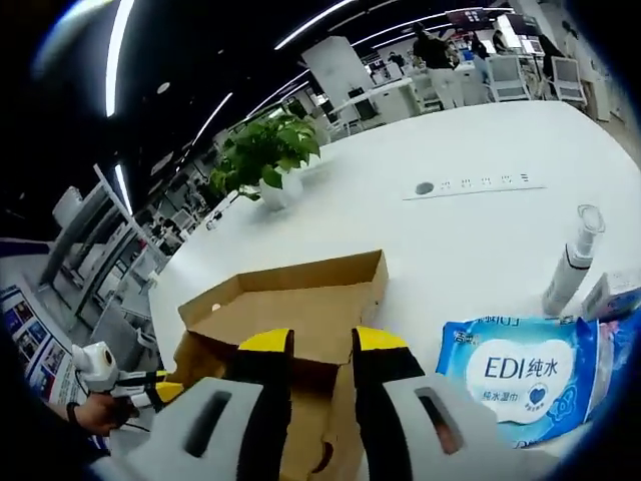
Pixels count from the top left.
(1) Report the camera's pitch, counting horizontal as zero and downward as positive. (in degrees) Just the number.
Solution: 32
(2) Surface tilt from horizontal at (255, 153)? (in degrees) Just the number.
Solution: 75
